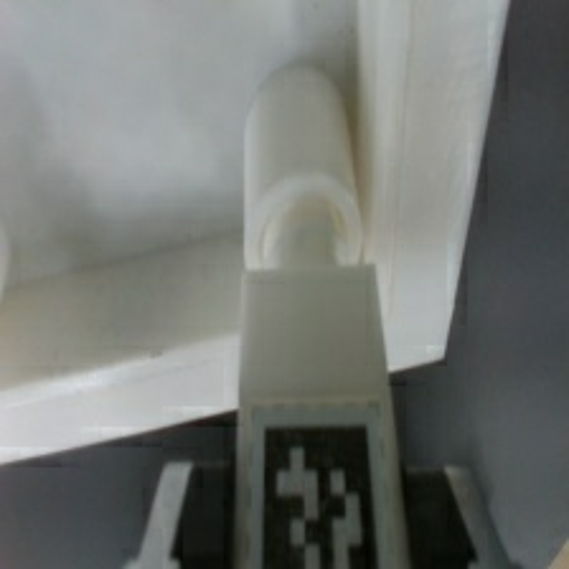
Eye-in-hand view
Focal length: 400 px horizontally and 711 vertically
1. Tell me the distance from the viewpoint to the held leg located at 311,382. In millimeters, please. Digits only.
77
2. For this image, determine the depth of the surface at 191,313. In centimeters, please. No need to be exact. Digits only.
14
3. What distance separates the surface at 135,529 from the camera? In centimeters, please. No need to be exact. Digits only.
26
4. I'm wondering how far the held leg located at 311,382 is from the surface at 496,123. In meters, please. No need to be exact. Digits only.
0.10
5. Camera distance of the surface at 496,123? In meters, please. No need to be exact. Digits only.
0.14
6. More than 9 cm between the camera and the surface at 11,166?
yes
